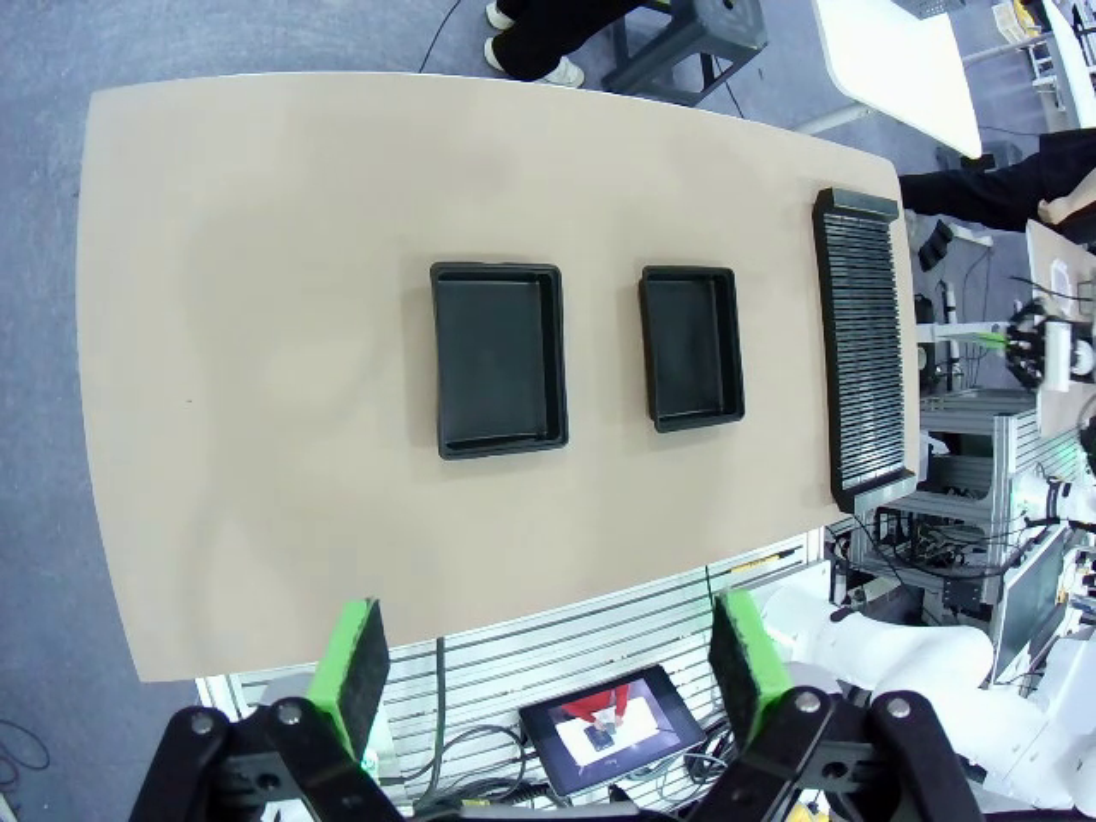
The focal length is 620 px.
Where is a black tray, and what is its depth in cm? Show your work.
Position in the image: (497, 312)
Edges: (496, 264), (503, 452)
Size in pixels = √((503 - 496)² + (452 - 264)²) = 188 px
Real size ≈ 18.9 cm
Depth = focal length · real size / size in pixels = 620 · 18.9 / 188 = 62.3 cm
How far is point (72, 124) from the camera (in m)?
1.033
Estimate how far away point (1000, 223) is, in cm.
166.5
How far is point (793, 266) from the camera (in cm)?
81.1
